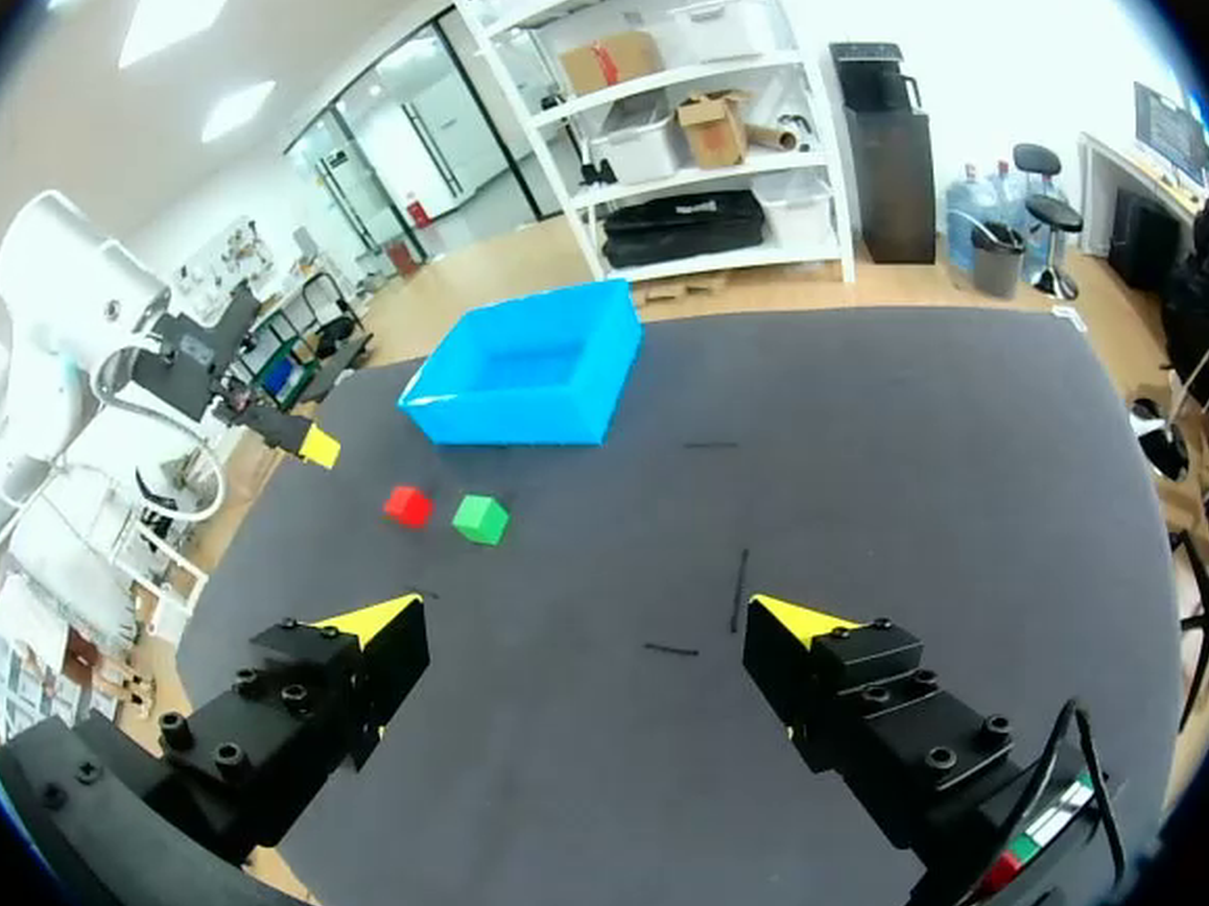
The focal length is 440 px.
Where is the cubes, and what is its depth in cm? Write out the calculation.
Position in the image: (477, 520)
Opposite edges: (457, 507), (506, 531)
Size in the image = sqrt((506 - 457)^2 + (531 - 507)^2) = 55 px
Real size ≈ 4.6 cm
Distance from the camera = focal length * real size / size in the image = 440 * 4.6 / 55 = 36.8 cm
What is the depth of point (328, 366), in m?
2.837
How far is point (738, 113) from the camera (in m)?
1.223
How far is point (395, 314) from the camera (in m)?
3.280
